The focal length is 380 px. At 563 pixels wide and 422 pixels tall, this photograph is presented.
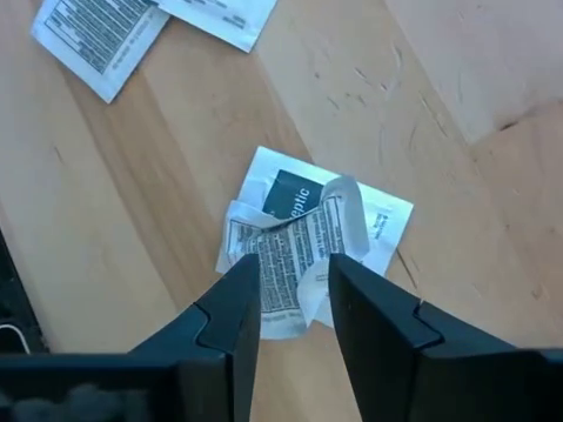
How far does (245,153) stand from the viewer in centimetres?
14.1

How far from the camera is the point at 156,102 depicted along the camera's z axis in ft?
0.490

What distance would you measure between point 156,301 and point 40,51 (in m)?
0.121

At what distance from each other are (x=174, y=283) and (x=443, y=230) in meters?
0.099

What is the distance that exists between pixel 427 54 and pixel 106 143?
4.95 inches

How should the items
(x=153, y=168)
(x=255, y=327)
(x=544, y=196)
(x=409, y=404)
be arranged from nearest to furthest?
(x=409, y=404) < (x=255, y=327) < (x=544, y=196) < (x=153, y=168)

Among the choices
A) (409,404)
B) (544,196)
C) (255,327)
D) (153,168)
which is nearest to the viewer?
(409,404)

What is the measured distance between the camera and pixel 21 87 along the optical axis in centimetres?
16.5

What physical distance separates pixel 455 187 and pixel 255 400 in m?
0.103

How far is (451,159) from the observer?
0.410 feet

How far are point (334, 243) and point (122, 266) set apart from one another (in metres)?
0.087

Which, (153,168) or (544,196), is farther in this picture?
(153,168)

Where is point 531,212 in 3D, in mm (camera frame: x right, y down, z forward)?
(77, 0, 120)

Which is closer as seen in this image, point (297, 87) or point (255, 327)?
point (255, 327)

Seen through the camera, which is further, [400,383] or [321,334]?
[321,334]

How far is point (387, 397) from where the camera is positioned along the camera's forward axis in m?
0.072

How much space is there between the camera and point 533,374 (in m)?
0.040

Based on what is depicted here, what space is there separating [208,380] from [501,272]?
0.360 feet

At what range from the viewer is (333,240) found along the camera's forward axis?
0.412 ft

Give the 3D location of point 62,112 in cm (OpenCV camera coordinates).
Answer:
(-9.4, -4.3, 16.0)

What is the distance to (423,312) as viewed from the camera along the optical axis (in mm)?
73

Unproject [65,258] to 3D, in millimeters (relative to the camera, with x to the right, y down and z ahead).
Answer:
(-93, 20, 160)

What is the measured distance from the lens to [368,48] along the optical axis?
5.14 inches
